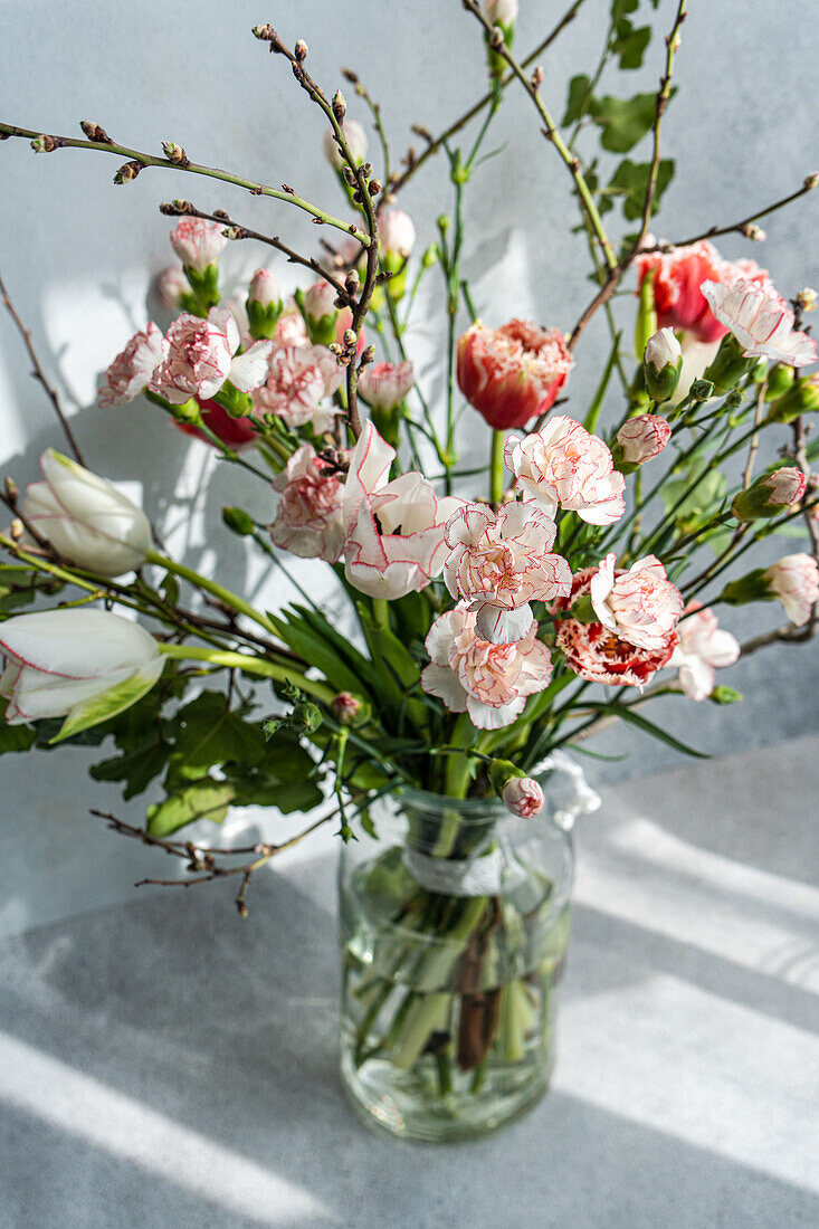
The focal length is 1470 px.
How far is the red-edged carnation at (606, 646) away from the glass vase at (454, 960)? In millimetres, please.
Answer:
Somewhere around 269 mm.
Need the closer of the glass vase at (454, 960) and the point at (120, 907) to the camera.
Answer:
It looks like the glass vase at (454, 960) is nearer.
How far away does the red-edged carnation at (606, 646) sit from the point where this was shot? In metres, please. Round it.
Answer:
It's roughly 0.63 m from the lens.
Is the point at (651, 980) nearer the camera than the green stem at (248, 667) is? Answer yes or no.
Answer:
no
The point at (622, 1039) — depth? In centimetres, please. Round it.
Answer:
94 cm.
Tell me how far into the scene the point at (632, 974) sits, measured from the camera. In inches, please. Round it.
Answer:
It's about 39 in away.
